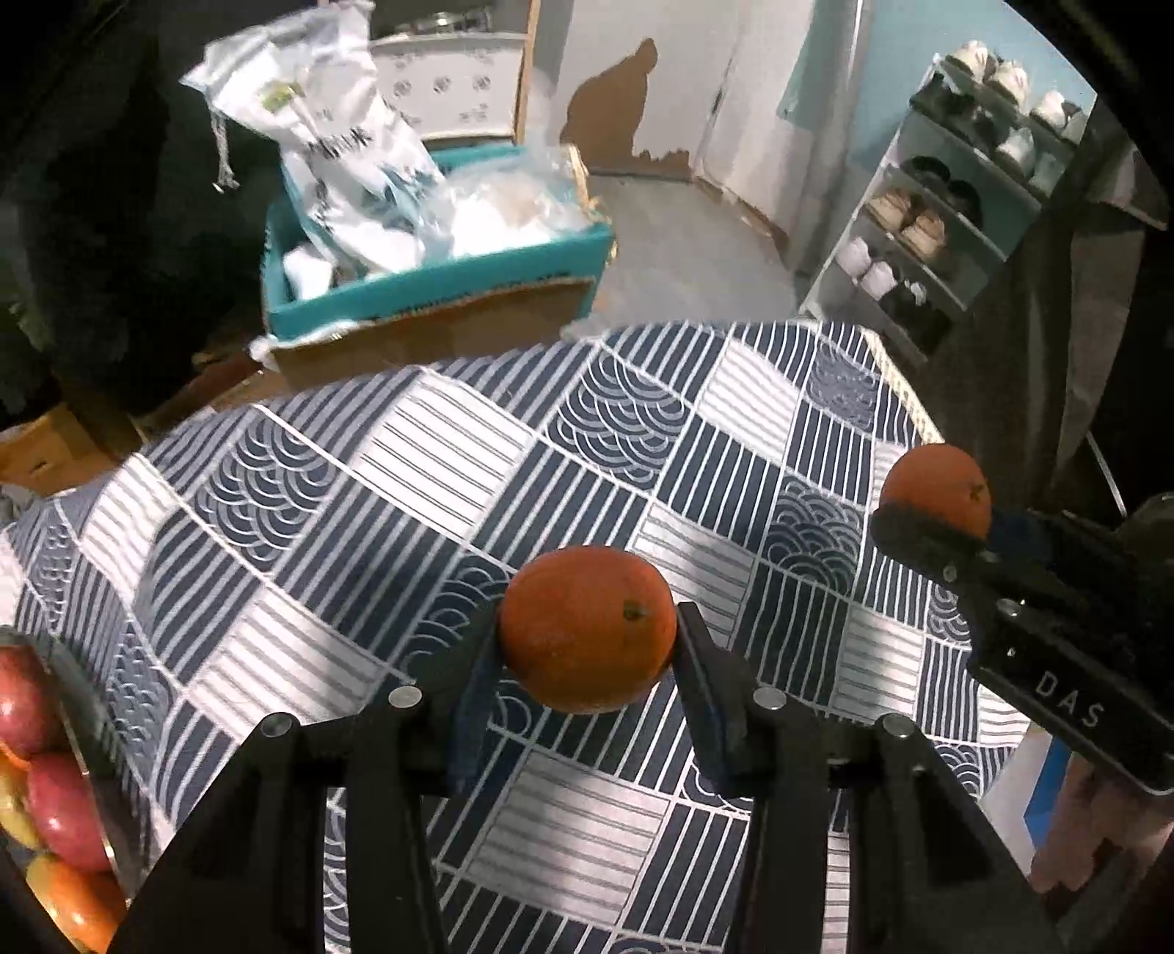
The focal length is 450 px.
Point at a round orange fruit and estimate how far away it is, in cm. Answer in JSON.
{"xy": [587, 628], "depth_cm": 9.2}
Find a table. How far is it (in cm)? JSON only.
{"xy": [513, 456], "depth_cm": 24.2}
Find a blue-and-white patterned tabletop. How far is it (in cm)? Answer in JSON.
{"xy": [367, 500], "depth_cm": 21.2}
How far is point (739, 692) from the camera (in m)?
0.078
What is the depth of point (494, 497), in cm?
23.2
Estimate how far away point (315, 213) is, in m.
0.312
